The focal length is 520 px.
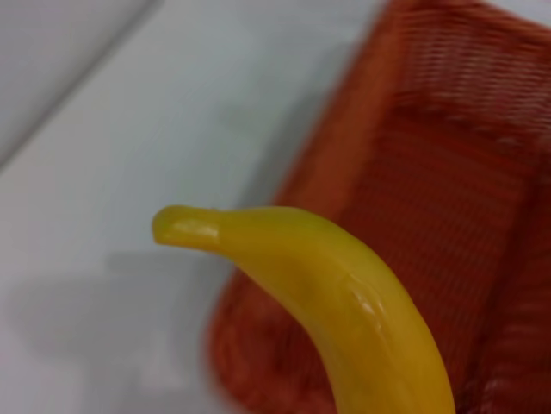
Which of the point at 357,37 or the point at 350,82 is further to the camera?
the point at 357,37

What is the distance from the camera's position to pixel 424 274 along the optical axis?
40.9 centimetres

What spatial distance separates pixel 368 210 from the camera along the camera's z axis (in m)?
0.430

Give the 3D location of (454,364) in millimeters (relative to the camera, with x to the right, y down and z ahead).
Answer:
(134, 113, 384)

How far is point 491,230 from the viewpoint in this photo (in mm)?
427

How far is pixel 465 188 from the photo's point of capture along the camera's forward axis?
17.41 inches

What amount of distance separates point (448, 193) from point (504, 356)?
135 mm

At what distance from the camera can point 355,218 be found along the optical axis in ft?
1.397

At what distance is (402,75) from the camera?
456 mm

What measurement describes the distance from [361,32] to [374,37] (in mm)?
146

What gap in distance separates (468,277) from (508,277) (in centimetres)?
3.0

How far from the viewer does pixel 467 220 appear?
16.93 inches

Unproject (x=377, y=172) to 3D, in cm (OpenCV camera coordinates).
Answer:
(9.1, -3.2, 44.5)

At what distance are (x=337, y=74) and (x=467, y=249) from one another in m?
0.197

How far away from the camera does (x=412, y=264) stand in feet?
1.351

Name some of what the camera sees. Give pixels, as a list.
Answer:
- banana (344, 302)
